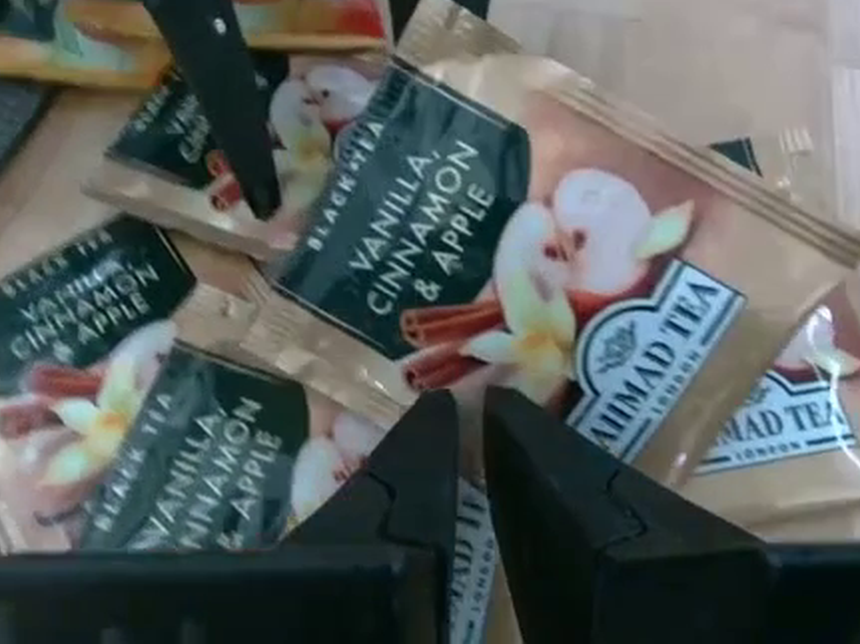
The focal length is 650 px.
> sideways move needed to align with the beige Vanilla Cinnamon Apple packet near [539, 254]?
11 mm to the right
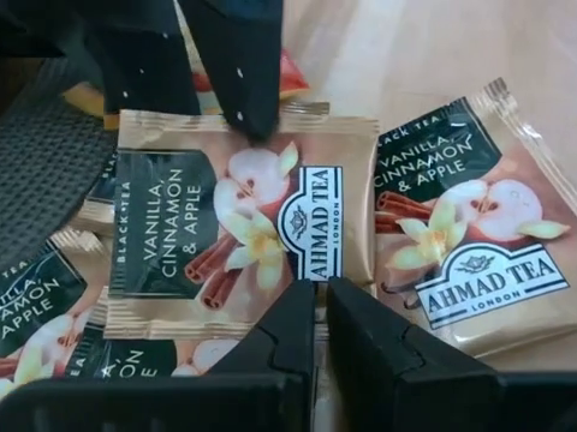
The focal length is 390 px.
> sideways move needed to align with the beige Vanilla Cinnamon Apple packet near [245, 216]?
19 mm to the left
